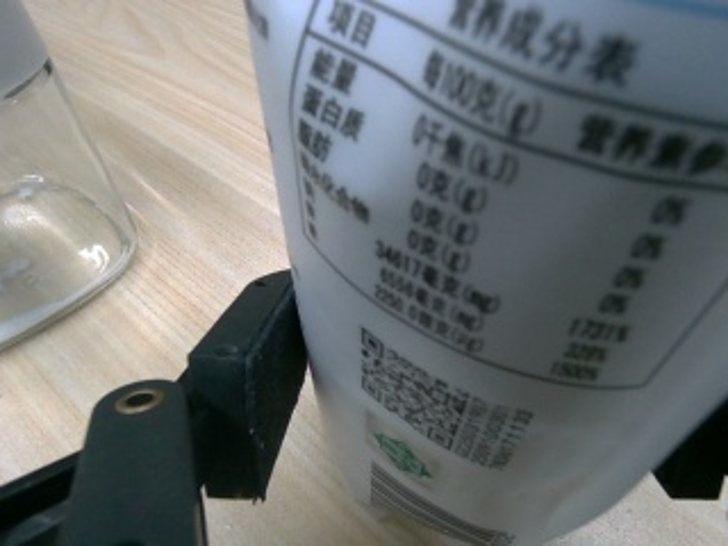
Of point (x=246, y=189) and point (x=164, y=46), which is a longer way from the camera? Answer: point (x=164, y=46)
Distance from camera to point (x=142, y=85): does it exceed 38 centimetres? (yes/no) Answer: No.
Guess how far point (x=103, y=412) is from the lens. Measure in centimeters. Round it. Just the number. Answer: 7
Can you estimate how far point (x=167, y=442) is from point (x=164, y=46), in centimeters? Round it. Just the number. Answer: 27
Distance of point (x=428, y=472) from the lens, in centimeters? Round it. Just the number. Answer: 6
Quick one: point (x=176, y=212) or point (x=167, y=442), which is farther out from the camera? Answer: point (x=176, y=212)
